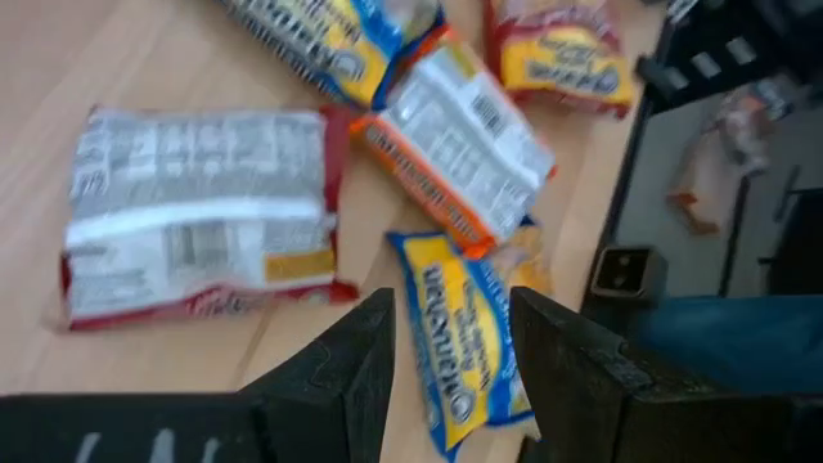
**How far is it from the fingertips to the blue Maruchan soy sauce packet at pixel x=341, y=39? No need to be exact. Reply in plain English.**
The blue Maruchan soy sauce packet at pixel x=341, y=39 is located 19 cm from the end effector's fingertips.

